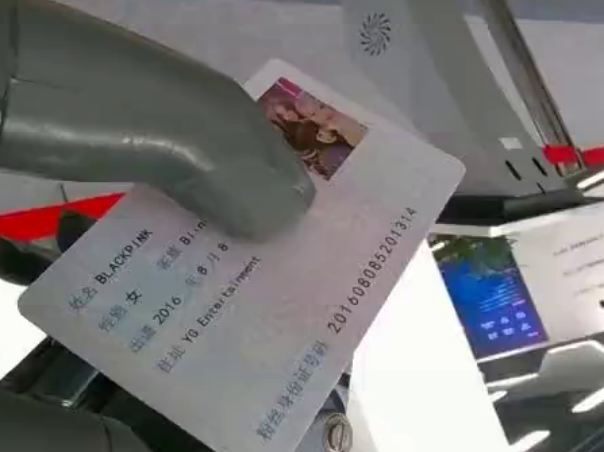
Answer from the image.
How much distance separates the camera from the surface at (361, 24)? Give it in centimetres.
136
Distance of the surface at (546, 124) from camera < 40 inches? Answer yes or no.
no
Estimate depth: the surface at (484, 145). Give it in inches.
47
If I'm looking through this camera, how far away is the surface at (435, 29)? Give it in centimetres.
127
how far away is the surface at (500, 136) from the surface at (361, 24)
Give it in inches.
16
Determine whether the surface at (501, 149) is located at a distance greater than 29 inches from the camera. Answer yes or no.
yes
